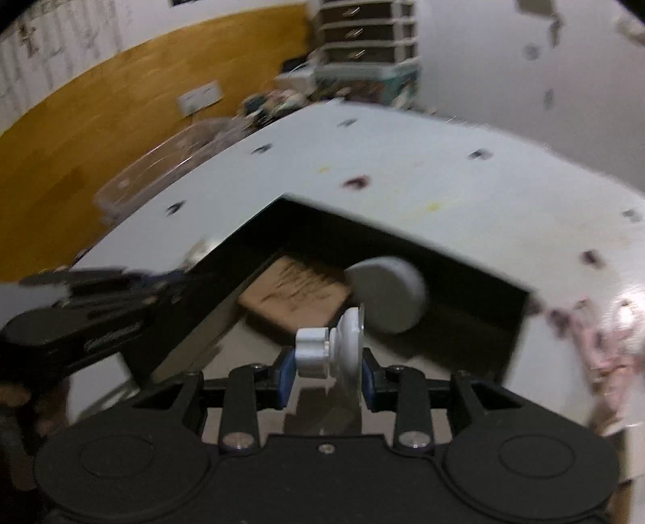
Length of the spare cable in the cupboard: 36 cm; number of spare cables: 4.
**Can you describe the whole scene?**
A black gripper holds a small white knob-like object with a round disc over an open black box on a white table. Inside the box are a brown block with dark markings and a white rounded object. Behind the table are a clear plastic container, a stack of dark drawers and a wall that is partly wood-coloured.

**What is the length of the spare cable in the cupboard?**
The spare cable in the cupboard is 36 cm long.

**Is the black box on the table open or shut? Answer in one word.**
Open

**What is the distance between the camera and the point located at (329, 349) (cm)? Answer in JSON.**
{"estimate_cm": 13.4}

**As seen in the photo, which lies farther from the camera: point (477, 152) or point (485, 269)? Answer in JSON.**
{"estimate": "point (477, 152)"}

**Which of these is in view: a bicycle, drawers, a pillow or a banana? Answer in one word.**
Drawers

